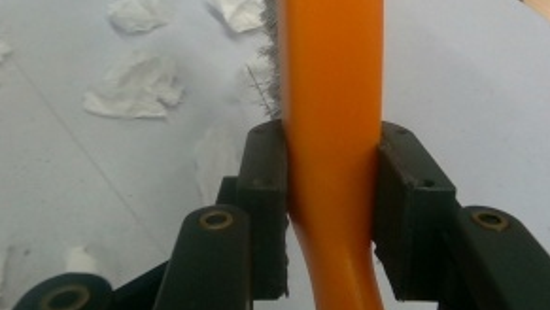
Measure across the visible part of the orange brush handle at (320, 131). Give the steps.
True size: about 2.1 cm
Edges: (285, 133), (378, 130)
Apparent size = sqrt((378 - 285)^2 + (133 - 130)^2) = 93 px
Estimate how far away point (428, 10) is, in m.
0.291
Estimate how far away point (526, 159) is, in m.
0.242
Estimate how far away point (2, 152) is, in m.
0.215
